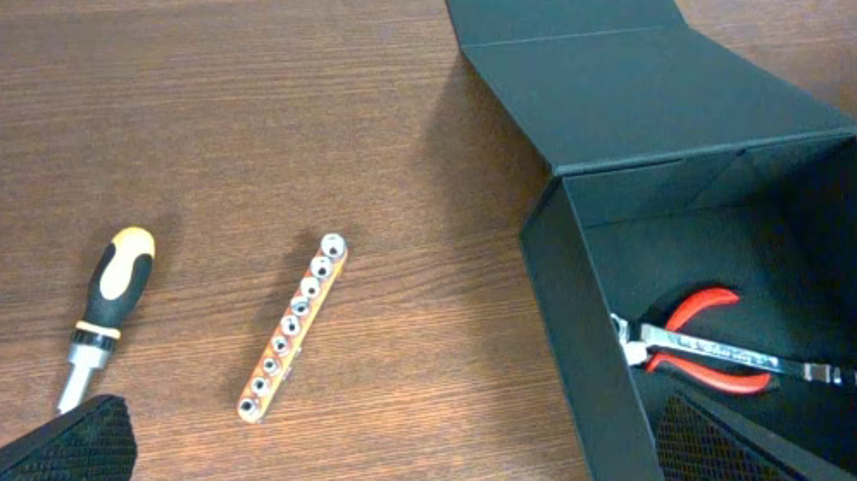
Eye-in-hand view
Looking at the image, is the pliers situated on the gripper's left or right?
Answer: right
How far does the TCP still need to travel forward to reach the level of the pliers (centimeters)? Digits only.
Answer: 20.7
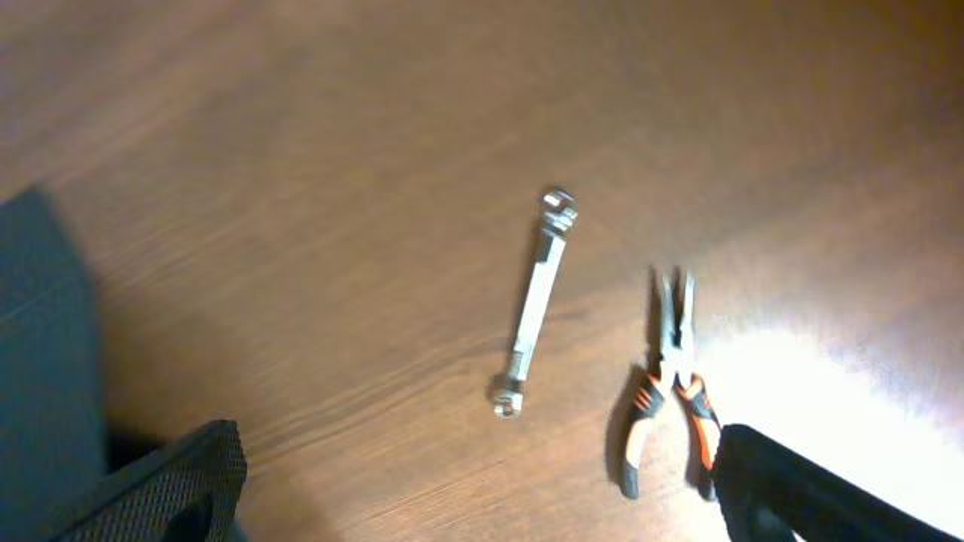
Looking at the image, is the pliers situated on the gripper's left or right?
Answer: right
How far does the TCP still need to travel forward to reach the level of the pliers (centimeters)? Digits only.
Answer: 22.1
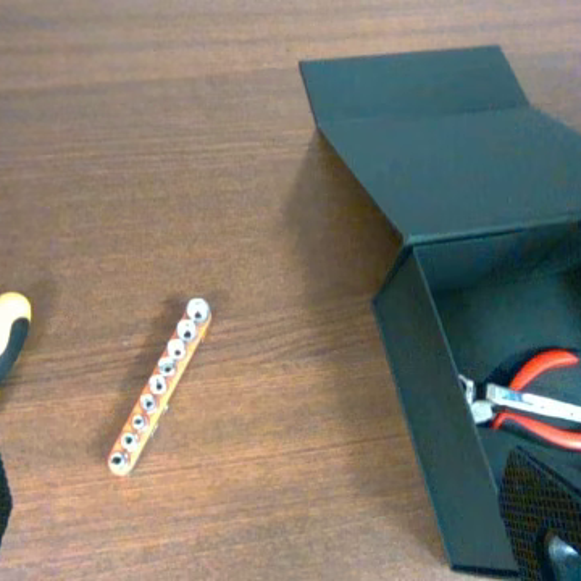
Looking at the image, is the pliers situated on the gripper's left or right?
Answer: right
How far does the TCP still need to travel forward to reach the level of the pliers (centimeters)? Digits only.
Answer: 20.6
